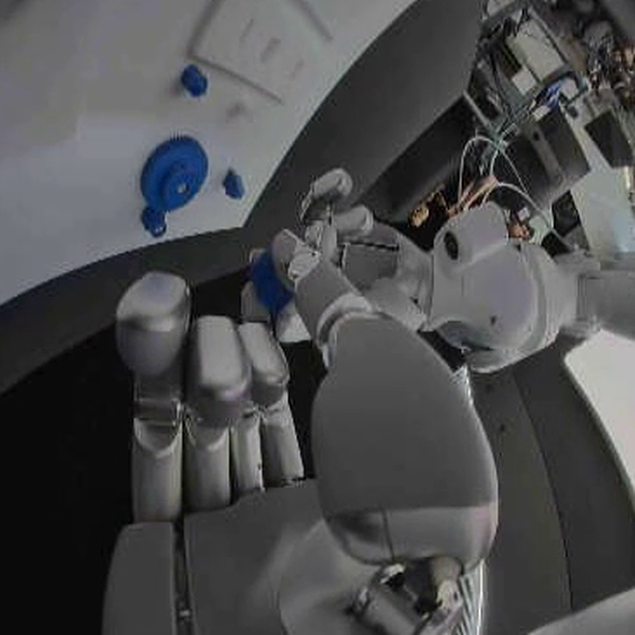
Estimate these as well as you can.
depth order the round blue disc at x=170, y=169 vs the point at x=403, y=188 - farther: The point at x=403, y=188
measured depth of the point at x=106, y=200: 0.129 m
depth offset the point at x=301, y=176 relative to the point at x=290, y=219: -0.096 m
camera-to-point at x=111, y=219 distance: 0.145 m
